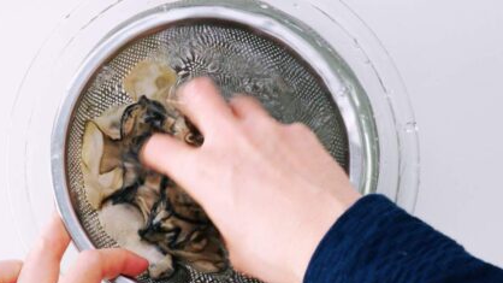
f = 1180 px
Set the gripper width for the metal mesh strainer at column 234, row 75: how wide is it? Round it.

0.17 metres

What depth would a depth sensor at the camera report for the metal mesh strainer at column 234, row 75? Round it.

0.72 metres

